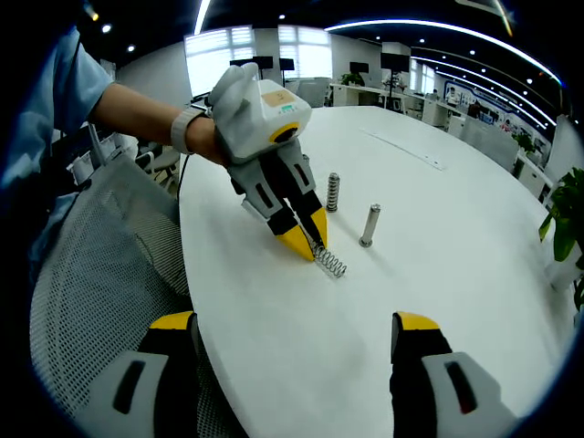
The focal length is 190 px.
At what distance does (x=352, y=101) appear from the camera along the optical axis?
127.13 inches

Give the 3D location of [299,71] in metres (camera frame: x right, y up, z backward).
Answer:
(0.100, 3.878, -3.711)

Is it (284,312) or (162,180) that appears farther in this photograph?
(162,180)

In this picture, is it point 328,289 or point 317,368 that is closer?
point 317,368

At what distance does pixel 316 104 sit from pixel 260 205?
2463mm

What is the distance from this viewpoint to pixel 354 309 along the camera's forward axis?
0.570 feet

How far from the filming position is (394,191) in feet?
1.031

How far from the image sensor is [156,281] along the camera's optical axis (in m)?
0.222

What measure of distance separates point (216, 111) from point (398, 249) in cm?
24.8

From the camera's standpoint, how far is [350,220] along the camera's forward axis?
0.266 m

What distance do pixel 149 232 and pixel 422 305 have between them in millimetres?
412

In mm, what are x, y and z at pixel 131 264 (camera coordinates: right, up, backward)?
(-231, -55, -194)

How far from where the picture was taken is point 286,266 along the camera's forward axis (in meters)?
0.217

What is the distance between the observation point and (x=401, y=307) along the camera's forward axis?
16.8 cm

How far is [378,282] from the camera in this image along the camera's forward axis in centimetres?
19.3

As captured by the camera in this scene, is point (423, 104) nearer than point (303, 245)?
No

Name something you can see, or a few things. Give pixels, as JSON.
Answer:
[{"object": "grey mesh chair", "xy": [83, 311]}]

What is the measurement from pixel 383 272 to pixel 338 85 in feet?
13.655
